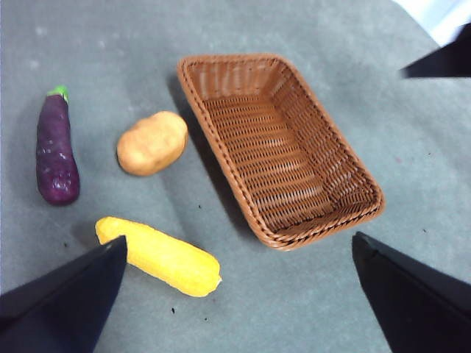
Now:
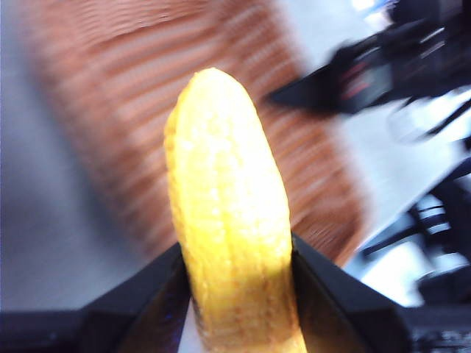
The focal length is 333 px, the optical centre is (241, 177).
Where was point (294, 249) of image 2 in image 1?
moved
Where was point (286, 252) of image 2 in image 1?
moved
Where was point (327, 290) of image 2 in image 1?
on the gripper
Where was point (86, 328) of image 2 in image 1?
on the gripper
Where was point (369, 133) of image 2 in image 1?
out of view
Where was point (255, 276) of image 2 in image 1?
moved
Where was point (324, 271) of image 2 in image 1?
on the gripper
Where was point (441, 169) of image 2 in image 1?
out of view
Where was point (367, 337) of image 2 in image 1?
on the gripper
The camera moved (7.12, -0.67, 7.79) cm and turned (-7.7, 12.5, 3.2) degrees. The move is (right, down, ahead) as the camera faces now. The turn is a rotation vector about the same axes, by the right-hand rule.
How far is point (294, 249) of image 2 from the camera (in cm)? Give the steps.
In image 1: it moved, so can't triangulate
Depth ~ 12.0 cm
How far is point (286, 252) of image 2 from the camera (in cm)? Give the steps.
In image 1: it moved, so can't triangulate
Depth ~ 11.8 cm
